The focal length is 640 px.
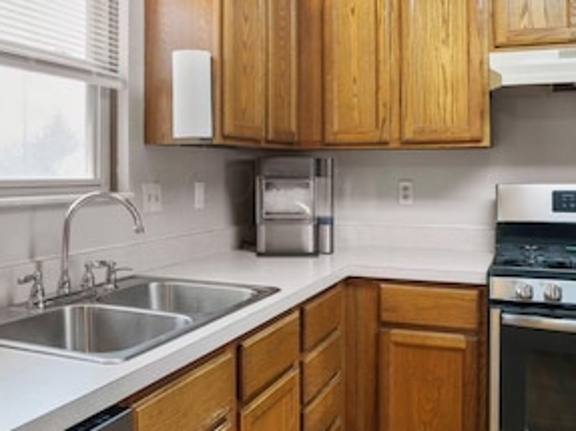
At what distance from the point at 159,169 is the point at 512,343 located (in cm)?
141

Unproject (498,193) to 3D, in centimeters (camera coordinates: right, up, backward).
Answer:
(91, 10, -278)

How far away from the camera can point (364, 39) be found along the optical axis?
277 centimetres

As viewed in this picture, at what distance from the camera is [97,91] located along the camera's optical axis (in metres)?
2.15

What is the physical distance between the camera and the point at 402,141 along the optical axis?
108 inches

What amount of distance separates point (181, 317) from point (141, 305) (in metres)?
0.37

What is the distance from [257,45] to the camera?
248cm

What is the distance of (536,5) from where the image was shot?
8.27 feet

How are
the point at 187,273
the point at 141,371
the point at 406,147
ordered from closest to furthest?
the point at 141,371 < the point at 187,273 < the point at 406,147

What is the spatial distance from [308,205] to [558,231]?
1.07m

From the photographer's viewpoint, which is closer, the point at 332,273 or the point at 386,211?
the point at 332,273

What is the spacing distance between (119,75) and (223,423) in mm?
1232

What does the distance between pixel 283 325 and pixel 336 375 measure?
2.07 ft

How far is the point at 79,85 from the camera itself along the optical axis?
6.88 ft

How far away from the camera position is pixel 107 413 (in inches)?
46.1

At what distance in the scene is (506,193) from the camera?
2764 mm

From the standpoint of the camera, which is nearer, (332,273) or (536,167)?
(332,273)

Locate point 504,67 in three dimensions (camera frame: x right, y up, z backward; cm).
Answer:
(85, 59, -251)

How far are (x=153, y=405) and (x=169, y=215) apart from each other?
1.27 m

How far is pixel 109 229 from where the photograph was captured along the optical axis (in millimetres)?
2122

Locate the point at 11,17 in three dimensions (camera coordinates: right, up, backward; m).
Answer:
(-0.79, 0.57, -1.79)

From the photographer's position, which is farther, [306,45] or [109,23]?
[306,45]

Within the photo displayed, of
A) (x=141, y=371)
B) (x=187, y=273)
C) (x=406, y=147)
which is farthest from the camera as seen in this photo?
(x=406, y=147)
